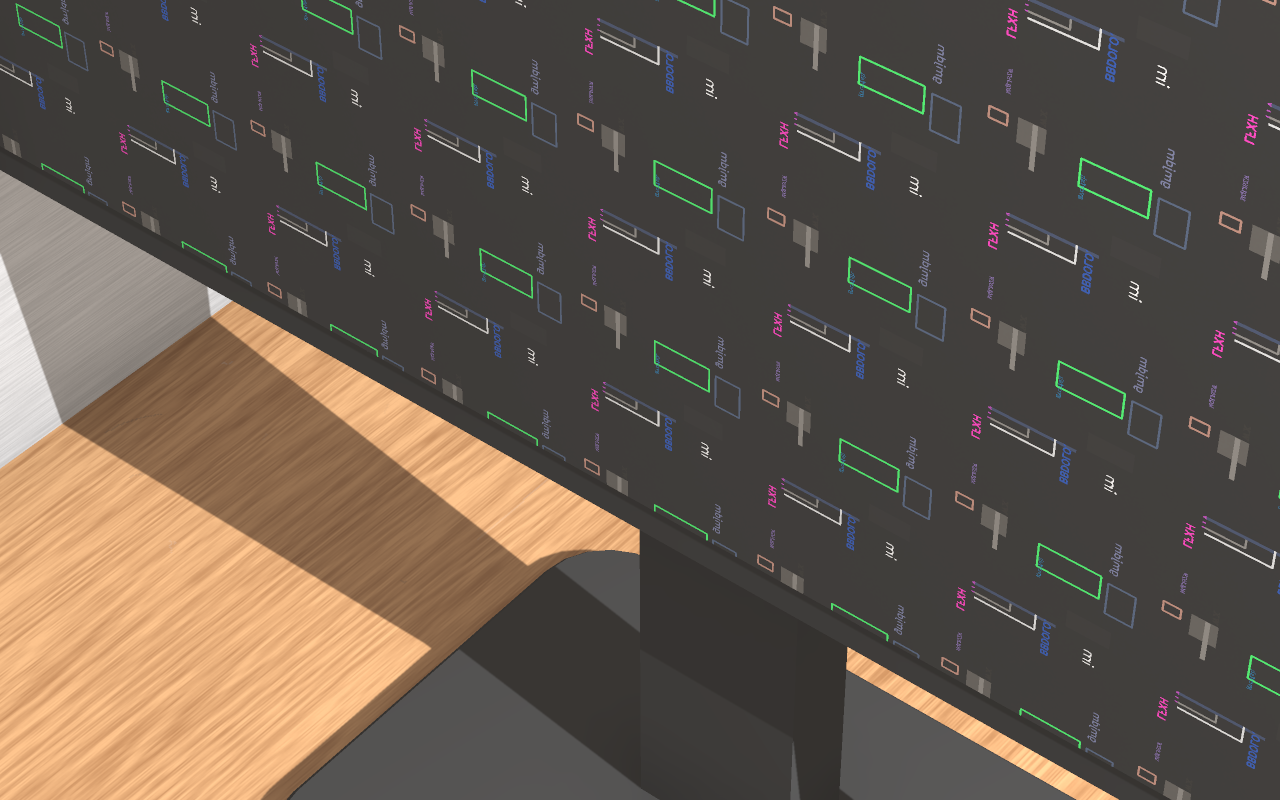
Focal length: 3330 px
I want to know how far the surface at <1014, 223> is from the surface at <37, 98>. Report lengths in inches.

14.2 in.

So is the surface at <856, 99> further from the camera than 50 in, would you say?

No.

Depth-wise, the surface at <1014, 223> or the surface at <543, 639>: which comes first?

The surface at <1014, 223>.

Could you estimate how far the surface at <253, 228> is from the camera, in inches?

37.5 in.

distance camera the surface at <784, 781>
Report lengths in inches.

37.4 in.

Depth to the surface at <389, 166>, please. Report lengths in inches.

35.1 in.

